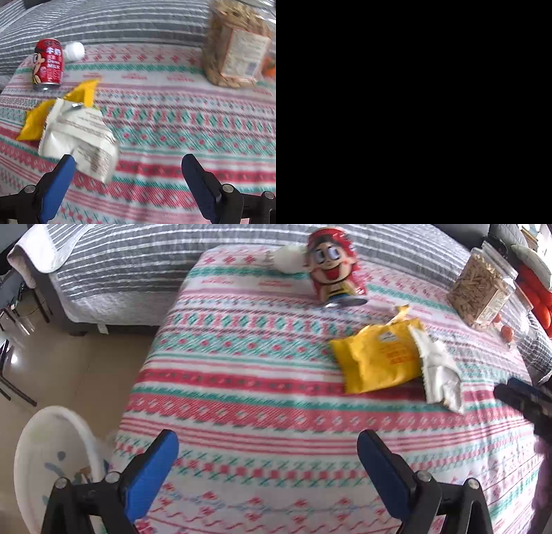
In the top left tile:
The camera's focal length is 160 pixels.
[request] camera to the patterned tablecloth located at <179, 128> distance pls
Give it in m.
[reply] 0.182 meters
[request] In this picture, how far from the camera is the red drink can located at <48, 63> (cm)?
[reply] 21.8 centimeters
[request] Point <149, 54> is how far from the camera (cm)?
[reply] 27.1 centimeters
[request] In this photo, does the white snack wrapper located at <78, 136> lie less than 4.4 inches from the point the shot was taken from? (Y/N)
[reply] N
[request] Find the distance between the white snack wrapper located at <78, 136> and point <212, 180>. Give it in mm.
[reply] 142 millimeters
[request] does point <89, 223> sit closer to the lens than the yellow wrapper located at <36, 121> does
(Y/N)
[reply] Y
